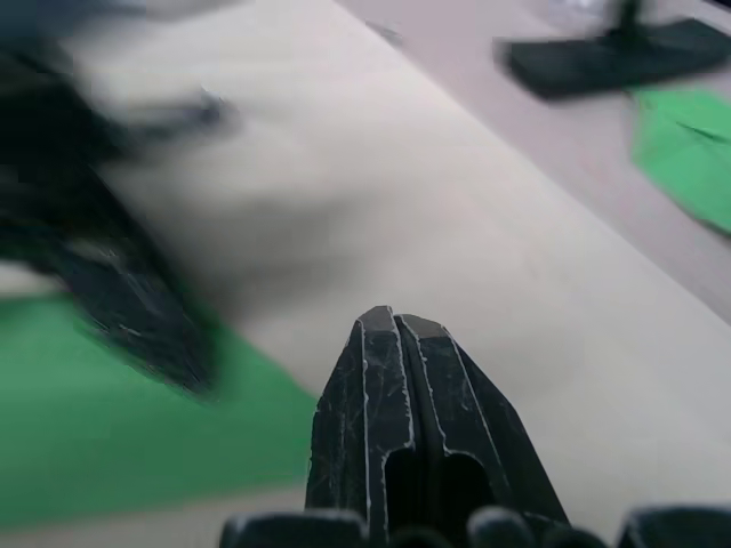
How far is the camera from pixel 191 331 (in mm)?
137

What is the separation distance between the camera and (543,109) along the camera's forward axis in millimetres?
295

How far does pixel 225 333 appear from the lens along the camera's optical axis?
15.8 centimetres

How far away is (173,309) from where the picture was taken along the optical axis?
0.137 m

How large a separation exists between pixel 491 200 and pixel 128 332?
174mm

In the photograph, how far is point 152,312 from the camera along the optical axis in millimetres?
135

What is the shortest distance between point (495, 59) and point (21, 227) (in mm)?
321

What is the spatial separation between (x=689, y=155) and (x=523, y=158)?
96 millimetres

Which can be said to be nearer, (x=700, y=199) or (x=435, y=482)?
(x=435, y=482)

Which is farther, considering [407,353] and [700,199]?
[700,199]

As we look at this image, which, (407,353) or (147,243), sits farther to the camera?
(147,243)

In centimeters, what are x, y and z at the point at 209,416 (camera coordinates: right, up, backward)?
(-5.0, -4.7, -14.3)

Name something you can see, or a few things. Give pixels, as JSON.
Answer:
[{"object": "paper", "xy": [103, 422]}]

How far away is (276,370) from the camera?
0.496ft

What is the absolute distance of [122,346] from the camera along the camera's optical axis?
129mm

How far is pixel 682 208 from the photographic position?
0.238 meters

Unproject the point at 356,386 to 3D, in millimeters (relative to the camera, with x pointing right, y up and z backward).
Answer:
(-1, -17, -67)
